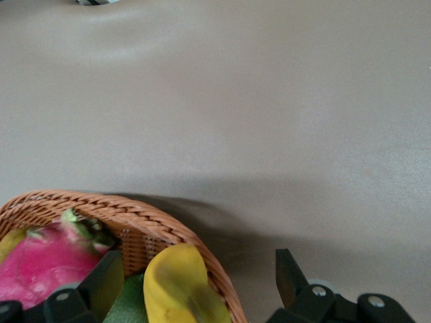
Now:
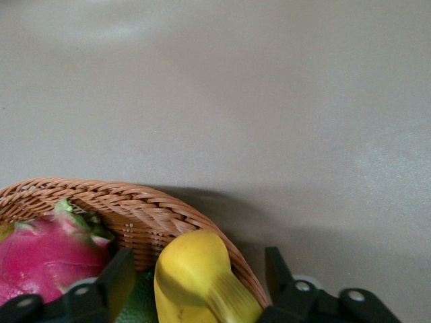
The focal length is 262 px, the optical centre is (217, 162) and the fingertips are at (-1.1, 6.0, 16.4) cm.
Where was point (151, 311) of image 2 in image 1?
[142, 309]
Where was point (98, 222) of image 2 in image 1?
[100, 228]
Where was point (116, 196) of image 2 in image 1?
[113, 208]
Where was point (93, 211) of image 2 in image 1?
[95, 219]
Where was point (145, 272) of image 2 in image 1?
[139, 273]
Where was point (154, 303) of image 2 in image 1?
[144, 303]
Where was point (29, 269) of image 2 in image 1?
[39, 274]
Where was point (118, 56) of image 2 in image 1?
[117, 74]
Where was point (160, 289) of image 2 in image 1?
[149, 292]
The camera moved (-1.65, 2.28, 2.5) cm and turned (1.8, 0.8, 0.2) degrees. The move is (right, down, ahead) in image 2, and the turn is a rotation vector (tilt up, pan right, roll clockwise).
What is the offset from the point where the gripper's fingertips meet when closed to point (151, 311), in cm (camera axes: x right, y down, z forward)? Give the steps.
Same point in image 1: (142, 309)
Lens distortion: small, but the shift is too small to rely on once the turn is undone
Depth by eye ~ 19.6 cm
Right of the camera ~ -5.0 cm
Down from the camera ~ 11.3 cm
From the fingertips = (right, down, depth) - fingertips = (-5.0, 11.3, 19.6) - (-1.1, 6.0, 16.4) = (-3.9, 5.3, 3.2) cm
Between the fingers? no
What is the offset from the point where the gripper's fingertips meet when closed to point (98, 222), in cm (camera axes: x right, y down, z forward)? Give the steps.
Same point in image 1: (100, 228)
Lens distortion: small
With the camera's turn undone = (100, 228) rotated by (-1.8, -0.8, -0.2) degrees = (95, 238)
Disparity in y = 238 - 222 = 16 px
Pixels from centre = 238 - 162 = 76 px
Depth = (focal length * move down - pixels from centre * move ahead) / disparity = (262 * 2.28 - 76 * 2.5) / 16 = (597.36 - 190) / 16 = 407.36 / 16 = 25.5 cm
Right of the camera = (x - centre x) * depth / focal length = (98 - 217) * 25.5 / 262 = -11.6 cm
Down from the camera = (y - centre y) * depth / focal length = (222 - 162) * 25.5 / 262 = 5.8 cm
From the fingertips = (right, down, depth) - fingertips = (-11.6, 5.8, 25.5) - (-1.1, 6.0, 16.4) = (-10.5, -0.2, 9.1) cm
Between the fingers? no
